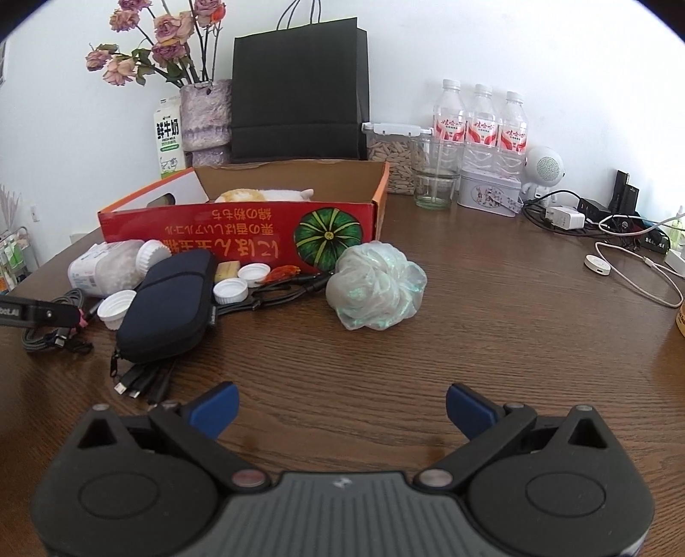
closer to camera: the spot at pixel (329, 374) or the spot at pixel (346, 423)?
The spot at pixel (346, 423)
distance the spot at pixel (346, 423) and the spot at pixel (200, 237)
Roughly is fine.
229 millimeters
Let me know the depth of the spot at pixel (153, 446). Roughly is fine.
73 millimeters
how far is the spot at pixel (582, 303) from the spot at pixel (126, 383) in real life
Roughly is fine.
403 millimeters
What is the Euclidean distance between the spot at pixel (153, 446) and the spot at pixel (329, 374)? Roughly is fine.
130 millimeters
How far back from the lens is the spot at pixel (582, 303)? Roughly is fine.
261 millimeters
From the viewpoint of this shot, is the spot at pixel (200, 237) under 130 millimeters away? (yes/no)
No
